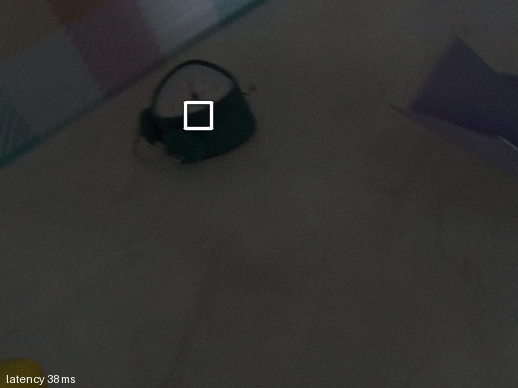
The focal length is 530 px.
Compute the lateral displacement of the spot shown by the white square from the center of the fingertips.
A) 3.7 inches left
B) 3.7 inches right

A

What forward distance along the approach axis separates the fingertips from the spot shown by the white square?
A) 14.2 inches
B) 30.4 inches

A

